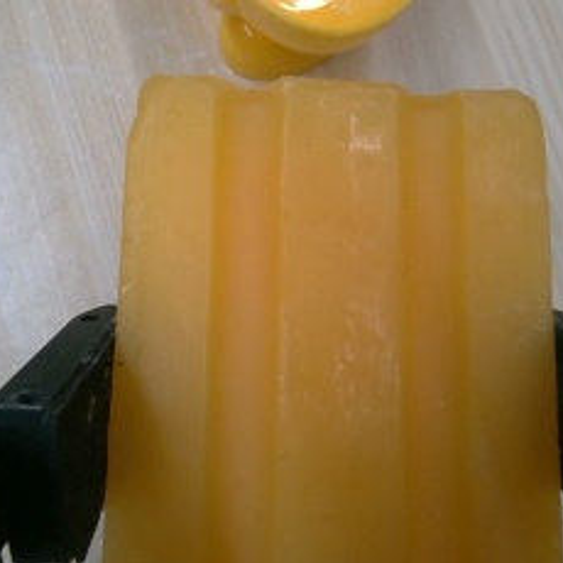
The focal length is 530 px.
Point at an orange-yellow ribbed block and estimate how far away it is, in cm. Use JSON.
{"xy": [334, 454], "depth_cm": 7.7}
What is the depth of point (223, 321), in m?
0.081
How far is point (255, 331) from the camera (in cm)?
8.0
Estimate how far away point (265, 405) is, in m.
0.078
